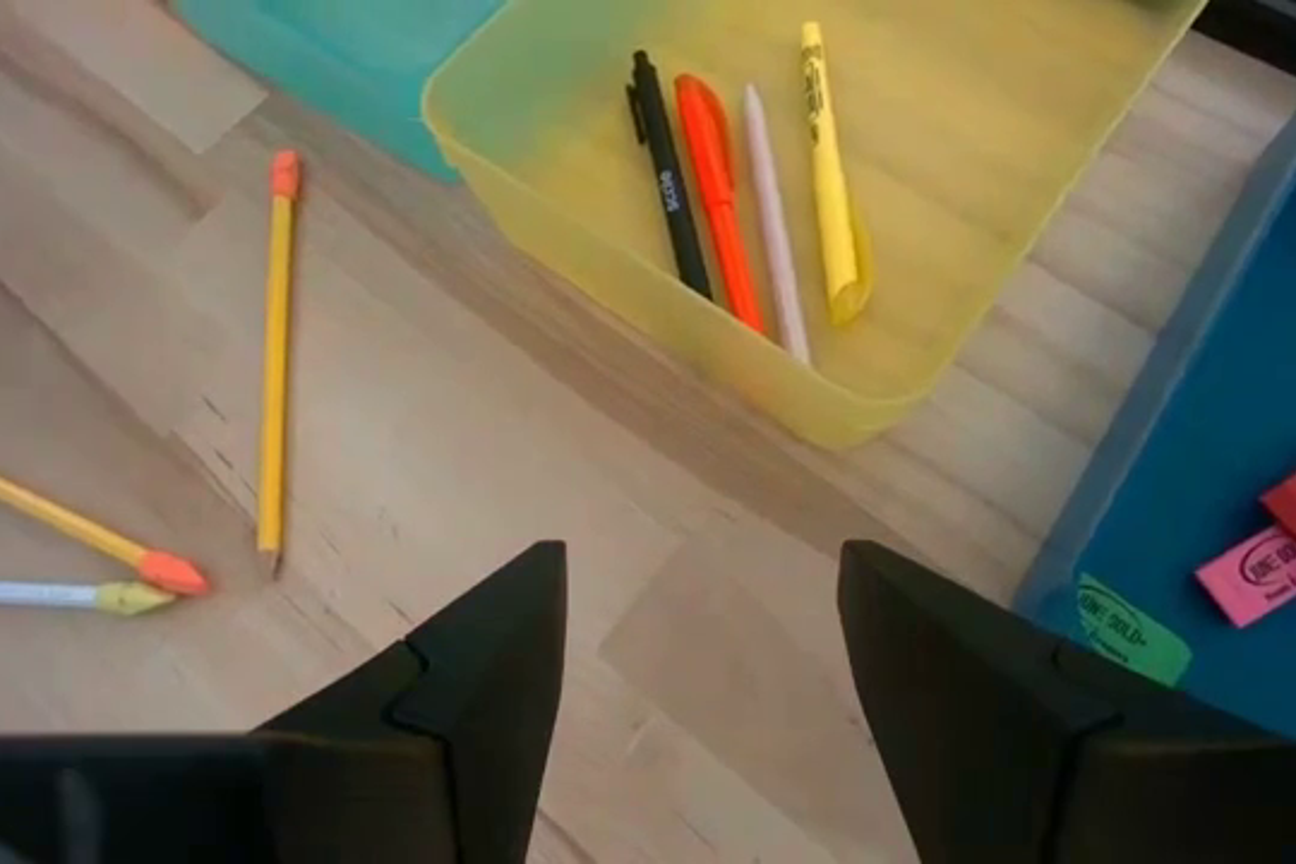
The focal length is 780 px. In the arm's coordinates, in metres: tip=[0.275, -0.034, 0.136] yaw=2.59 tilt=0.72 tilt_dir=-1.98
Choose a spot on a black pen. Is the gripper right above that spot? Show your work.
Black pen: at (644, 97)
Spot straight below the gripper: (736, 655)
Gap right in the image ≈ -0.028 m
Gap up in the image ≈ 0.219 m
Image right, in the arm's axes = (cos(yaw), sin(yaw)) = (cos(2.59), sin(2.59)) = (-0.852, 0.524)
Image up, in the arm's axes = (-sin(yaw), cos(yaw)) = (-0.524, -0.852)
Move = gap right · image right + gap up · image up = -0.028 · (-0.852, 0.524) + 0.219 · (-0.524, -0.852) = (-0.091, -0.201) m
New position = tip + move = (0.275, -0.034) + (-0.091, -0.201) = (0.184, -0.235) m
Length of the move = √((-0.091)² + (-0.201)²) = 0.221 m
Lined up (within 0.02 m)? 0.221 ≥ 0.02, so no
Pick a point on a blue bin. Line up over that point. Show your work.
Blue bin: at (1263, 373)
Spot straight below the gripper: (736, 655)
Gap right in the image ≈ 0.185 m
Gap up in the image ≈ 0.093 m
Image right, in the arm's axes = (cos(yaw), sin(yaw)) = (cos(2.59), sin(2.59)) = (-0.852, 0.524)
Image up, in the arm's axes = (-sin(yaw), cos(yaw)) = (-0.524, -0.852)
Move = gap right · image right + gap up · image up = 0.185 · (-0.852, 0.524) + 0.093 · (-0.524, -0.852) = (-0.206, 0.018) m
New position = tip + move = (0.275, -0.034) + (-0.206, 0.018) = (0.069, -0.016) m
Length of the move = √((-0.206)² + 0.018²) = 0.207 m
Already lined up (within 0.02 m)? 0.207 ≥ 0.02, so no
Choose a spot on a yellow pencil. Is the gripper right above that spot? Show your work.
Yellow pencil: at (159, 565)
Spot straight below the gripper: (736, 655)
Gap right in the image ≈ -0.197 m
Gap up in the image ≈ 0.030 m
Image right, in the arm's axes = (cos(yaw), sin(yaw)) = (cos(2.59), sin(2.59)) = (-0.852, 0.524)
Image up, in the arm's axes = (-sin(yaw), cos(yaw)) = (-0.524, -0.852)
Move = gap right · image right + gap up · image up = -0.197 · (-0.852, 0.524) + 0.030 · (-0.524, -0.852) = (0.152, -0.129) m
New position = tip + move = (0.275, -0.034) + (0.152, -0.129) = (0.427, -0.163) m
Length of the move = √(0.152² + (-0.129)²) = 0.199 m
Lined up (within 0.02 m)? 0.199 ≥ 0.02, so no
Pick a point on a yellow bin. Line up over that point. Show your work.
Yellow bin: at (987, 85)
Spot straight below the gripper: (736, 655)
Gap right in the image ≈ 0.112 m
Gap up in the image ≈ 0.225 m
Image right, in the arm's axes = (cos(yaw), sin(yaw)) = (cos(2.59), sin(2.59)) = (-0.852, 0.524)
Image up, in the arm's axes = (-sin(yaw), cos(yaw)) = (-0.524, -0.852)
Move = gap right · image right + gap up · image up = 0.112 · (-0.852, 0.524) + 0.225 · (-0.524, -0.852) = (-0.213, -0.133) m
New position = tip + move = (0.275, -0.034) + (-0.213, -0.133) = (0.062, -0.167) m
Length of the move = √((-0.213)² + (-0.133)²) = 0.251 m
Already lined up (within 0.02 m)? 0.251 ≥ 0.02, so no
